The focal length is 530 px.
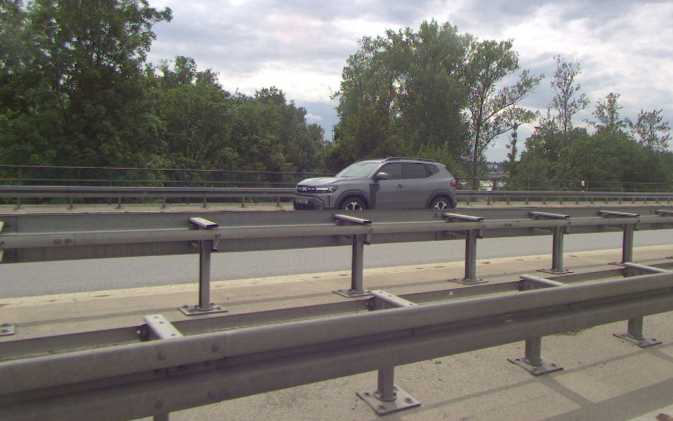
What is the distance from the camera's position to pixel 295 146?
61634 millimetres

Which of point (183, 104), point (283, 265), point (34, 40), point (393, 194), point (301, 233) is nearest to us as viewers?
point (301, 233)

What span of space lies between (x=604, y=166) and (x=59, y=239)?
62081 millimetres

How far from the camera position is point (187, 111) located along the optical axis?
3679 centimetres

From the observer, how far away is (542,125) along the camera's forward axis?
7737cm

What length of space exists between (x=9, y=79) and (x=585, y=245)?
2383 cm

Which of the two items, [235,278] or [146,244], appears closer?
[146,244]

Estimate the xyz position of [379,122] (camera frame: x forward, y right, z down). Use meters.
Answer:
(33.17, 2.67, -5.36)

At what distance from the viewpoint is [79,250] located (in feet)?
12.2

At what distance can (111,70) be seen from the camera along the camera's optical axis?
2459 cm

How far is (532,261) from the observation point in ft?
20.3

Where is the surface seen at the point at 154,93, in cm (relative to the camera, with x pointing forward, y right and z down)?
(2621, -921, -568)

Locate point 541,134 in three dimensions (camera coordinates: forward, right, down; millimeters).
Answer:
(76286, 29452, -10551)

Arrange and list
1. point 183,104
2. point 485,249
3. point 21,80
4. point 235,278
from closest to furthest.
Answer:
point 235,278 → point 485,249 → point 21,80 → point 183,104

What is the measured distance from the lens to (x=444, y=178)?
44.3 ft

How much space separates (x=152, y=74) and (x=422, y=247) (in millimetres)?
18492

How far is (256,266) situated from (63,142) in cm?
1770

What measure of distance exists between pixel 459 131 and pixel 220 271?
206ft

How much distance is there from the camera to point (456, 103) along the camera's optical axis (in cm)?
6529

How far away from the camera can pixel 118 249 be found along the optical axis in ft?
12.5

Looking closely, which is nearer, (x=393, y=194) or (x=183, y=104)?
(x=393, y=194)

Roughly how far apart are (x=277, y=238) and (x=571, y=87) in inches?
3177

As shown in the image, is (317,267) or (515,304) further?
(317,267)
